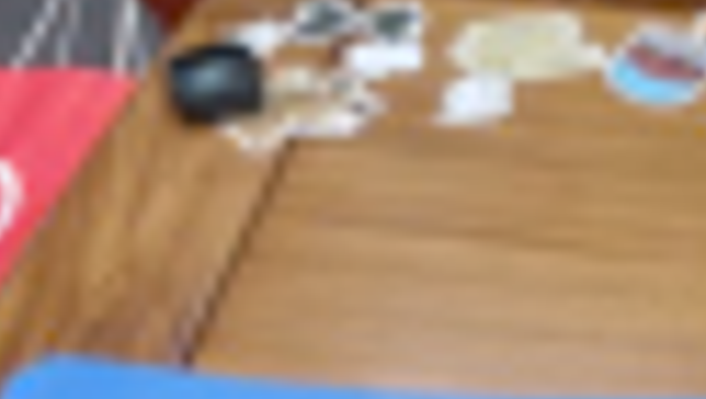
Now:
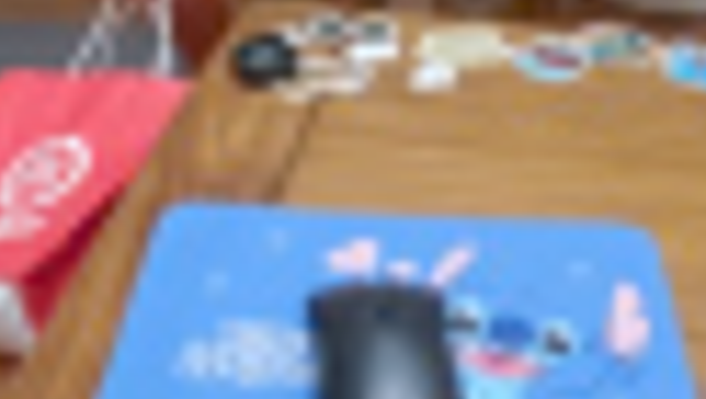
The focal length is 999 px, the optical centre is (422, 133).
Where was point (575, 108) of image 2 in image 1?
[693, 153]
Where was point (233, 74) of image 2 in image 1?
[168, 105]
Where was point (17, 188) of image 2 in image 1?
out of view
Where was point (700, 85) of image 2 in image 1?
out of view
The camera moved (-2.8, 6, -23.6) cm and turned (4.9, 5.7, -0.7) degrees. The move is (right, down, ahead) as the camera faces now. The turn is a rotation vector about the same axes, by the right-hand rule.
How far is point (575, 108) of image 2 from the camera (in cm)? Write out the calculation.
In image 1: (693, 153)
Lens distortion: too large to triangulate
Depth ~ 63.6 cm
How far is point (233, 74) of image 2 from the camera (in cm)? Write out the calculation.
In image 1: (168, 105)
Lens distortion: small
Without the rotation = (168, 105) rotated by (-4.9, -5.7, 0.7) degrees = (59, 187)
Shift in x = 59 - 233 = -174 px
Pixels from centre = 59 - 422 = -363 px
Depth = (focal length * move right - pixels from centre * move ahead) / shift = (999 * (-2.8) - (-363) * (-23.6)) / (-174) = (-2797.2 - 8566.8) / (-174) = -11364 / (-174) = 65.3 cm
